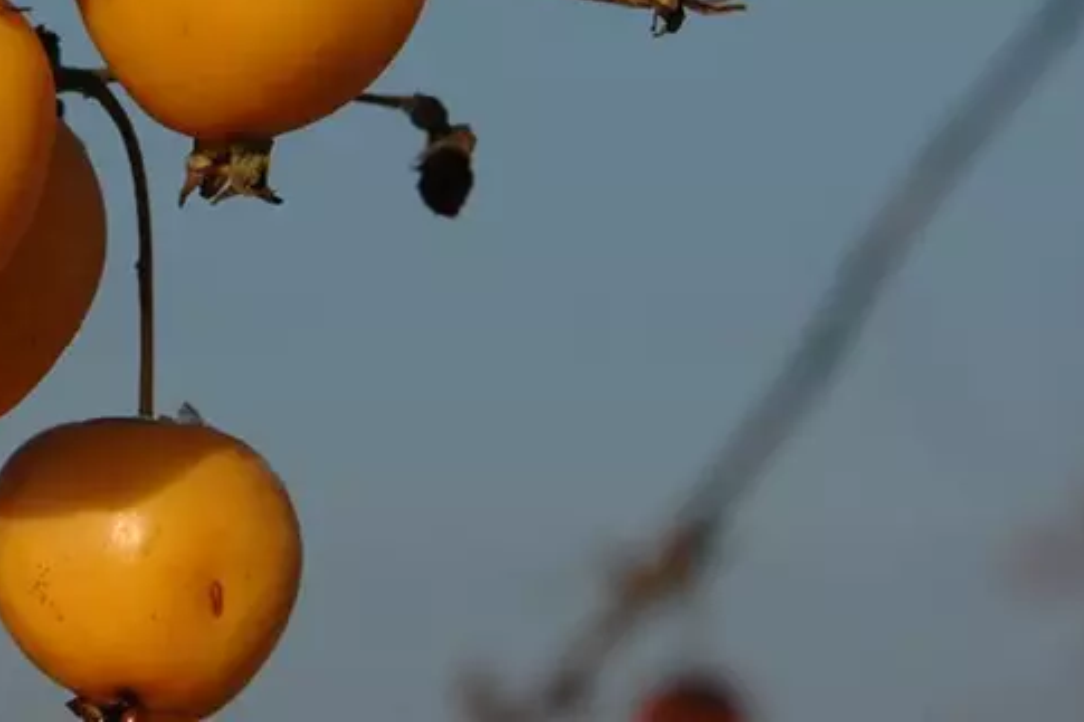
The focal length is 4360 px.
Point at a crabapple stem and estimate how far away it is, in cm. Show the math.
Location: (144, 215)
Opposite edges: (99, 72), (153, 416)
Apparent size = sqrt((153 - 99)**2 + (416 - 72)**2) = 348 px
True size ~ 2.6 cm
Distance = focal length * true size / apparent size = 4360 * 2.6 / 348 = 32.6 cm
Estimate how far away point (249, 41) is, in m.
0.282
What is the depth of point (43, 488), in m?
0.313
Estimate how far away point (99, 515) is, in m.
0.309
